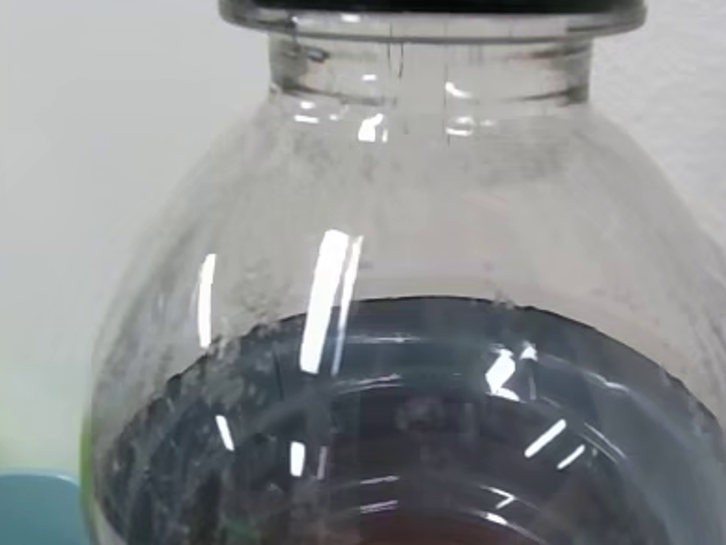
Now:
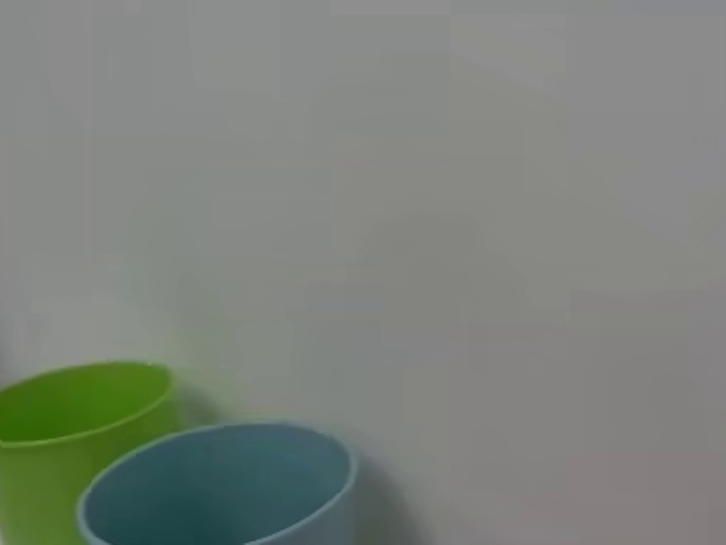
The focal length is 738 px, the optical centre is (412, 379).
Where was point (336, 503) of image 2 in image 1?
out of view
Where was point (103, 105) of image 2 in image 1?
out of view
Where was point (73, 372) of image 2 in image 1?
out of view
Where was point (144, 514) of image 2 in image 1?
out of view
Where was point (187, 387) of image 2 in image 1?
out of view
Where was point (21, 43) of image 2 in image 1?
out of view
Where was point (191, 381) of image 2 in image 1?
out of view
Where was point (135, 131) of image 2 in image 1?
out of view
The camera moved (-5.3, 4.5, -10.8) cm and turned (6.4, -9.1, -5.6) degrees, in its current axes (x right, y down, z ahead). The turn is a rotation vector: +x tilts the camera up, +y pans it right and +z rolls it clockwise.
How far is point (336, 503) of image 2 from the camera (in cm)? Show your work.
In image 1: out of view, so can't triangulate
Estimated depth ≈ 41.6 cm
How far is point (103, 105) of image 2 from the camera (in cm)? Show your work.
In image 1: out of view, so can't triangulate
Estimated depth ≈ 60.4 cm
